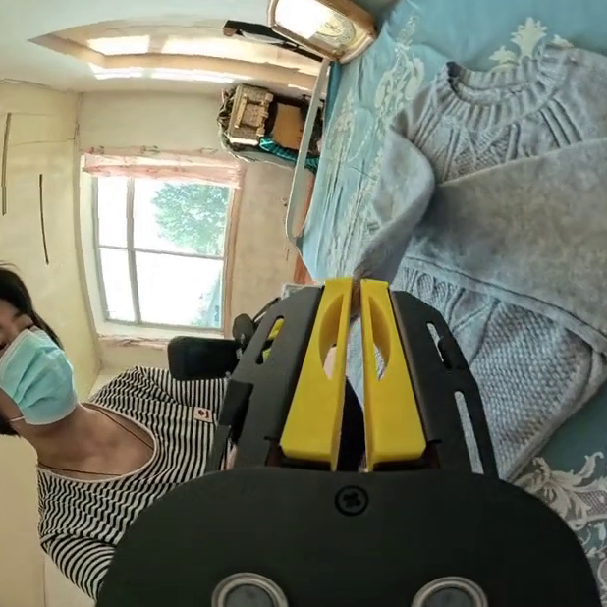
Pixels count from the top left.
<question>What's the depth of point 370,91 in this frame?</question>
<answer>Looks like 57.3cm.</answer>
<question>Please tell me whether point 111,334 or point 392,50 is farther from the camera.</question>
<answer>Point 111,334 is the farther one.</answer>
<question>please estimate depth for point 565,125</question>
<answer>13.0cm or so.</answer>
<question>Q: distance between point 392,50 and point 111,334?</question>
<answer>It's about 442.5cm.</answer>
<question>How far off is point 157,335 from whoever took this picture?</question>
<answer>Depth: 374.6cm.</answer>
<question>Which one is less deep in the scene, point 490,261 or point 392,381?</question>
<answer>It's point 392,381.</answer>
